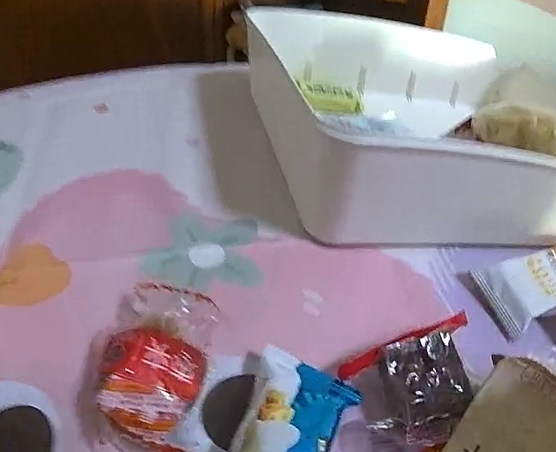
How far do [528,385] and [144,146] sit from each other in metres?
0.319

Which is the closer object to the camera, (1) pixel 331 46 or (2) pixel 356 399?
(2) pixel 356 399

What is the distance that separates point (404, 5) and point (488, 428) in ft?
3.213

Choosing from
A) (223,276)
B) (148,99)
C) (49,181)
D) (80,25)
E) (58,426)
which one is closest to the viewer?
(58,426)

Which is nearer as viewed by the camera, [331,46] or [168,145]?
[168,145]

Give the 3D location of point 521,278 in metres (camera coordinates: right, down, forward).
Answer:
(0.164, 0.024, 0.268)

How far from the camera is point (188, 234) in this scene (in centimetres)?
28.2

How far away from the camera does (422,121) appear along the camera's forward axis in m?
0.452

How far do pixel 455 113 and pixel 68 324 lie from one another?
0.456 m

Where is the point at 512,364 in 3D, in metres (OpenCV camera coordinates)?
(0.116, 0.058, 0.189)

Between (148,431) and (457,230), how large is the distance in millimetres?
235

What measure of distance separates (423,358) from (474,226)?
130mm

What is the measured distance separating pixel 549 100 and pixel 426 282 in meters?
0.305

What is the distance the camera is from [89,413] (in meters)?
0.184

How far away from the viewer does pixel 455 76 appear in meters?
0.475

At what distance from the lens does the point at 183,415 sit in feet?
0.575

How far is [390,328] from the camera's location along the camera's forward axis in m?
0.246

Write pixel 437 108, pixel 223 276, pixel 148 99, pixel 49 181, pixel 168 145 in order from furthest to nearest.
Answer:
pixel 437 108 > pixel 148 99 > pixel 168 145 > pixel 49 181 > pixel 223 276

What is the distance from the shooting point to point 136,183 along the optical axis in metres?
0.317

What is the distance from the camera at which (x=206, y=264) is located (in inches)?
10.38

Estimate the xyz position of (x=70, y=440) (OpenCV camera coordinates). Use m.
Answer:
(-0.095, 0.097, 0.172)

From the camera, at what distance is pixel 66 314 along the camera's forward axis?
0.225m
